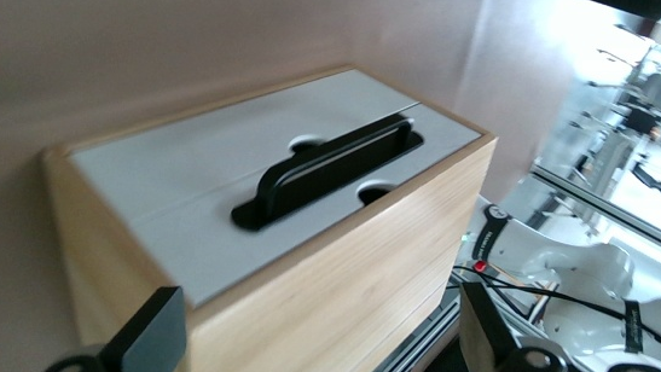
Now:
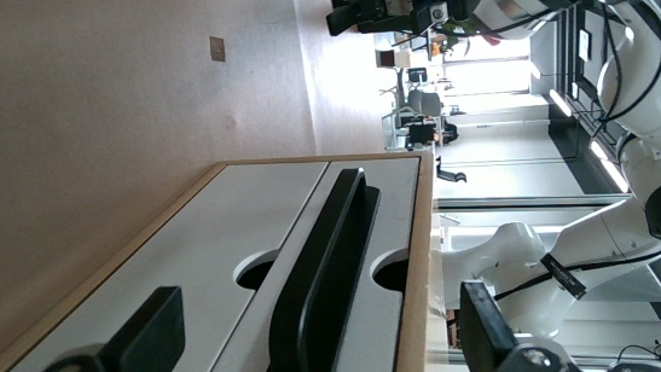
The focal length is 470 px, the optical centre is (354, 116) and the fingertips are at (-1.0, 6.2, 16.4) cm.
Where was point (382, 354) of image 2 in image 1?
[313, 227]
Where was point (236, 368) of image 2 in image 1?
[251, 185]
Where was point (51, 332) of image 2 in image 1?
[184, 119]
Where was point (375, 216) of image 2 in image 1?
[401, 156]
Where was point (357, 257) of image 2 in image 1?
[359, 172]
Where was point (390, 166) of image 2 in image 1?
[454, 129]
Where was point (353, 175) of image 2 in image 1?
[397, 120]
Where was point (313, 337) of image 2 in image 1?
[286, 193]
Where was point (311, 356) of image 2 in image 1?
[277, 200]
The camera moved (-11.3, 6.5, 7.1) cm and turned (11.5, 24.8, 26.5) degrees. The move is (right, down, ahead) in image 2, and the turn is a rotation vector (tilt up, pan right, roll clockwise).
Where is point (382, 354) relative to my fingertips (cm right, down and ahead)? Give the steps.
Same point in image 1: (313, 227)
Lens distortion: small
Without the rotation = (313, 227) rotated by (-11.5, -24.8, -26.5) degrees = (175, 413)
Disparity in x = 175 - 382 = -207 px
Pixels from centre = 175 - 354 = -179 px
Depth = (focal length · move right - pixels from centre · move ahead) / disparity = (470 · (-11.3) - (-179) · 7.1) / (-207) = (-5311 - (-1270.9)) / (-207) = -4040.1 / (-207) = 19.5 cm
Right of the camera = (x - centre x) · depth / focal length = (382 - 354) · 19.5 / 470 = 1.2 cm
Down from the camera = (y - centre y) · depth / focal length = (354 - 116) · 19.5 / 470 = 9.9 cm
From the fingertips = (right, down, depth) - fingertips = (1.2, 9.9, 19.5) - (-1.0, 6.2, 16.4) = (2.2, 3.7, 3.1) cm
Is that point where the fingertips would close? no
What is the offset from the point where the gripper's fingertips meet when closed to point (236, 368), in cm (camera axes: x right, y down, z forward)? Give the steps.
Same point in image 1: (251, 185)
Lens distortion: small
Without the rotation = (251, 185) rotated by (-11.5, -24.8, -26.5) degrees = (74, 415)
Disparity in x = 74 - 236 = -162 px
Pixels from centre = 74 - 354 = -280 px
Depth = (focal length · move right - pixels from centre · move ahead) / disparity = (470 · (-11.3) - (-280) · 7.1) / (-162) = (-5311 - (-1988)) / (-162) = -3323 / (-162) = 20.5 cm
Right of the camera = (x - centre x) · depth / focal length = (236 - 354) · 20.5 / 470 = -5.1 cm
Down from the camera = (y - centre y) · depth / focal length = (368 - 116) · 20.5 / 470 = 11.0 cm
From the fingertips = (right, down, depth) - fingertips = (-5.1, 11.0, 20.5) - (-1.0, 6.2, 16.4) = (-4.1, 4.8, 4.1) cm
Is that point where the fingertips would close? no
